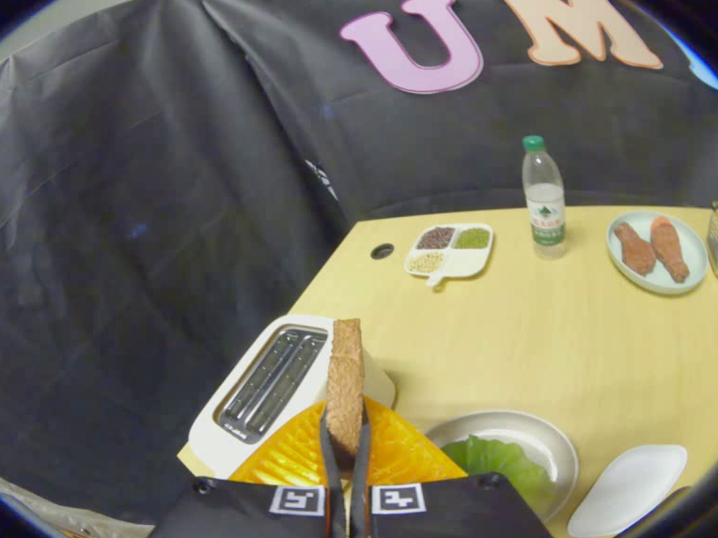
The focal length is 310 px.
Is the gap between the camera and point column 231, row 140 smaller than 1000 millimetres?
A) No
B) Yes
-> B
What distance is point column 459, row 95 from the camera at?
A) 1683 millimetres
B) 954 millimetres
C) 306 millimetres
D) 540 millimetres
-> D
If I'm looking through this camera, how far away is point column 351, row 284?
A) 313 millimetres
B) 609 millimetres
-> B
